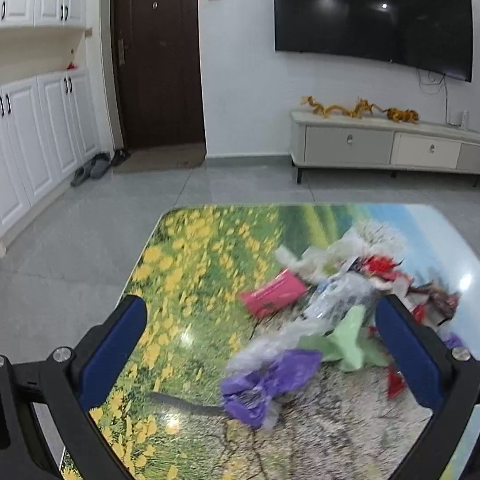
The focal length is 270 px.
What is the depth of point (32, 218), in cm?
134.7
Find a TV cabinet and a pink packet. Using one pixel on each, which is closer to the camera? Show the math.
TV cabinet: at (393, 144), depth ≈ 155.0 cm
Pink packet: at (272, 299), depth ≈ 30.1 cm
Comparison: 30.1 < 155.0
Closer to the camera: pink packet
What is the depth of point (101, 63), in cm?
178.6
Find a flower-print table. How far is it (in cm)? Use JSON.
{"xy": [176, 273], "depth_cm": 37.6}
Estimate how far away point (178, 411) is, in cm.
20.4
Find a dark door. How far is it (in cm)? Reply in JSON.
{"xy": [156, 73], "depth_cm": 208.1}
